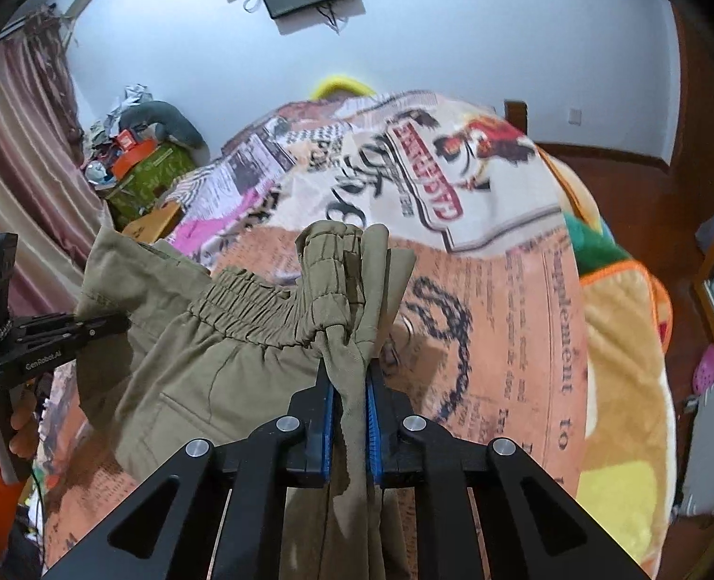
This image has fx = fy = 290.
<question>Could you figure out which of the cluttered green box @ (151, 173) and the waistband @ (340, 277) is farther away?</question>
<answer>cluttered green box</answer>
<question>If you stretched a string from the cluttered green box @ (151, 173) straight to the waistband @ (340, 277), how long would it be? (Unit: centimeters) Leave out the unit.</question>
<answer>164.7</answer>
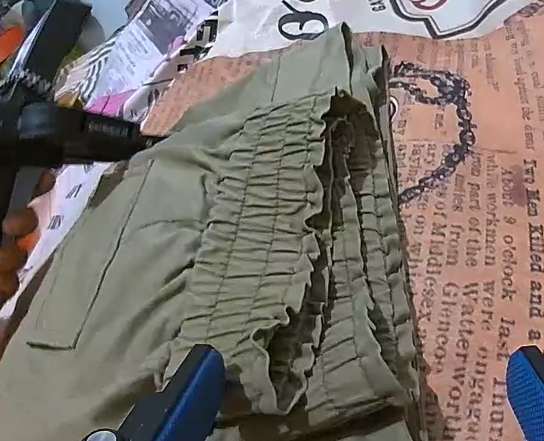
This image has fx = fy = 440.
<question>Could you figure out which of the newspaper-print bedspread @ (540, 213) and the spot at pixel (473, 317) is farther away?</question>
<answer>newspaper-print bedspread @ (540, 213)</answer>
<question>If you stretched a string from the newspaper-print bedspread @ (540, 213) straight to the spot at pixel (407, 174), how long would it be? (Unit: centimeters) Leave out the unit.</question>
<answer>7.3</answer>
